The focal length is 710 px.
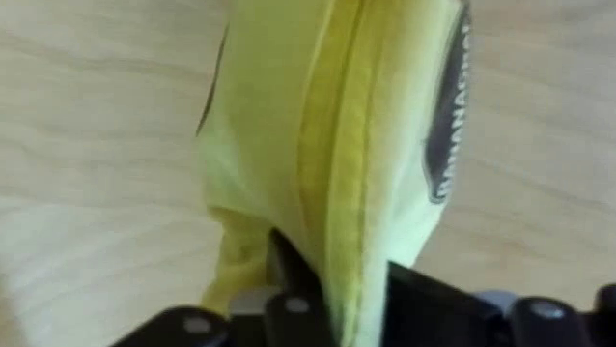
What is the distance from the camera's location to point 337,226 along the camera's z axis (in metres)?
0.130

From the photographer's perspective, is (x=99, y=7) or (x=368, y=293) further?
(x=99, y=7)

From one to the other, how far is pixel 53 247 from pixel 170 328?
0.155m

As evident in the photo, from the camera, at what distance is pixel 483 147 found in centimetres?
29.6

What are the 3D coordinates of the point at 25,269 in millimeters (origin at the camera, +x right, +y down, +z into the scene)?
(-105, 36, 251)

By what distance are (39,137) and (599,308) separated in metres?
0.191

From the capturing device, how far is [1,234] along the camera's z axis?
24.7 centimetres

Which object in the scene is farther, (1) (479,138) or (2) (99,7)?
(1) (479,138)

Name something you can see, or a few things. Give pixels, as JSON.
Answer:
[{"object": "bag", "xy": [277, 98]}]

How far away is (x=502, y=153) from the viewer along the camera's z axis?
29.8cm

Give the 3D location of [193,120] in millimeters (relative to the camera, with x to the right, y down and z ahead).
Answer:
(-43, -20, 262)

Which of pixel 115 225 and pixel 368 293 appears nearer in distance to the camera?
pixel 368 293

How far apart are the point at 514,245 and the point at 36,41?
204 millimetres

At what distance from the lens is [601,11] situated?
30.3cm

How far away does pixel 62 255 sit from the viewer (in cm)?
25.4

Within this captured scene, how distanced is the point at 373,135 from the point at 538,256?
0.199 meters

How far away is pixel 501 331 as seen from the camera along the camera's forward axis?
12.3cm

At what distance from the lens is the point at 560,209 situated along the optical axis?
0.308 meters
